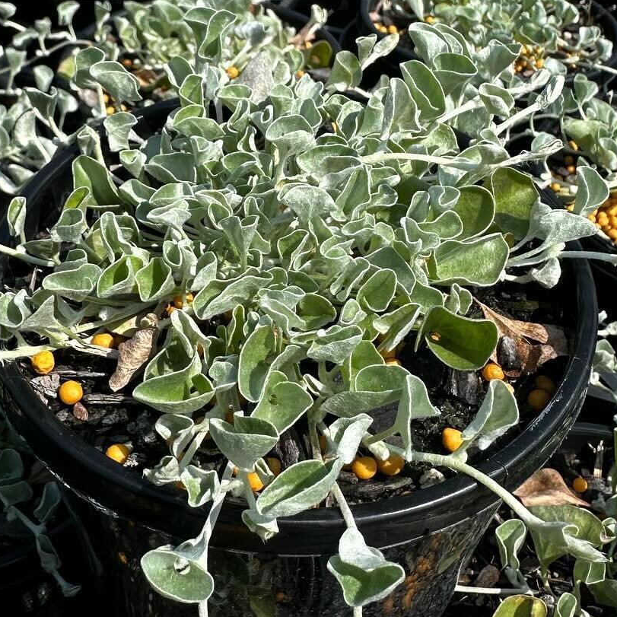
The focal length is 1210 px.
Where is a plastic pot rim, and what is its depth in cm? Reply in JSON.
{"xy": [320, 520], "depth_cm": 26.9}
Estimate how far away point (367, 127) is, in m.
0.335
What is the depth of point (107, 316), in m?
0.313
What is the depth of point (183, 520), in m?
0.275
